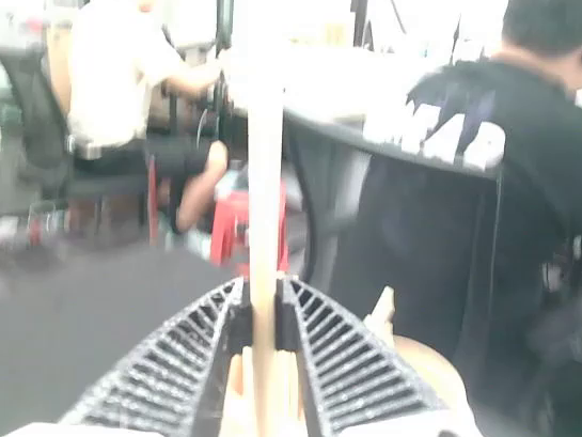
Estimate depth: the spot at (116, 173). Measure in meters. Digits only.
1.757

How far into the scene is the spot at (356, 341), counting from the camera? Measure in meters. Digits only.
0.099

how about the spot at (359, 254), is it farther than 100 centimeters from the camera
no

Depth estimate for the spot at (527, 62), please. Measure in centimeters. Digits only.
62.4

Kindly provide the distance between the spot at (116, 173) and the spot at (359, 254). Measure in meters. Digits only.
1.297

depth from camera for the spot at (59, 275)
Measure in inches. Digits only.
24.4

